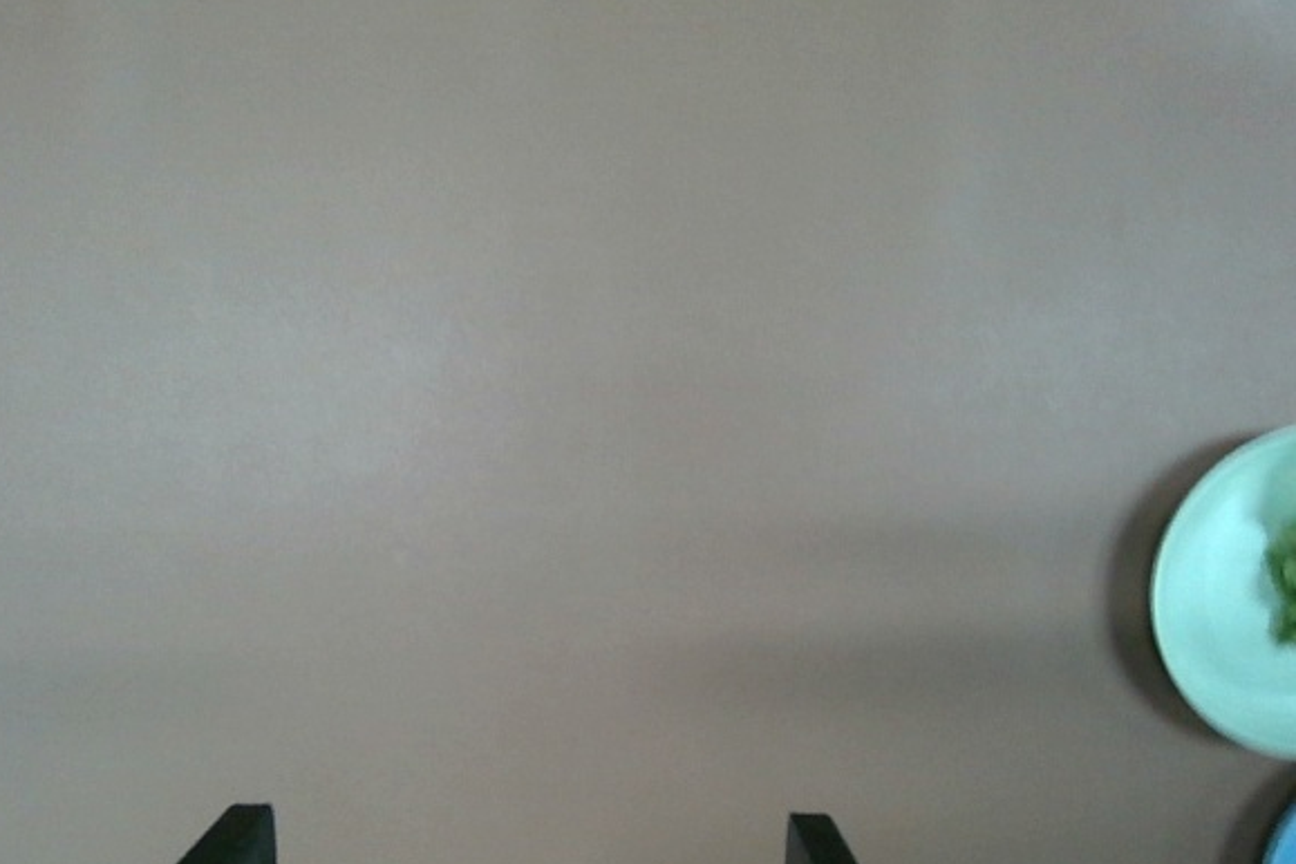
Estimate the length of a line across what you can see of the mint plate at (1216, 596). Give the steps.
True size ≈ 16.4 cm
Edges: (1222, 459), (1222, 733)
Size in the image = 733 - 459 = 274 px
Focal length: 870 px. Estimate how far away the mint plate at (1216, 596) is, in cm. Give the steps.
Depth = focal length * true size / size in the image = 870 * 16.4 / 274 = 52.1 cm
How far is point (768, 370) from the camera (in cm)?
52.3
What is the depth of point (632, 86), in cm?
51.2
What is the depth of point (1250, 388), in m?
0.518
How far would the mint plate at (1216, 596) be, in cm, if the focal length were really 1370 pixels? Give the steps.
Depth = focal length * true size / size in the image = 1370 * 16.4 / 274 = 82.0 cm
